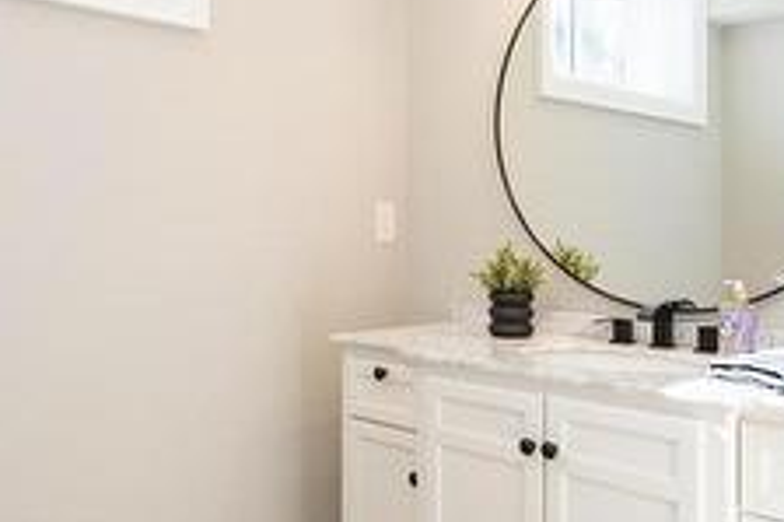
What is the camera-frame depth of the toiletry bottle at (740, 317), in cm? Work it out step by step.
Edge pixels: (736, 279), (739, 354)
Real size across the line of sight: about 16.9 cm
Apparent size = sqrt((739 - 736)^2 + (354 - 279)^2) = 75 px
Focal length: about 790 px
Depth = focal length * real size / apparent size = 790 * 16.9 / 75 = 178.0 cm
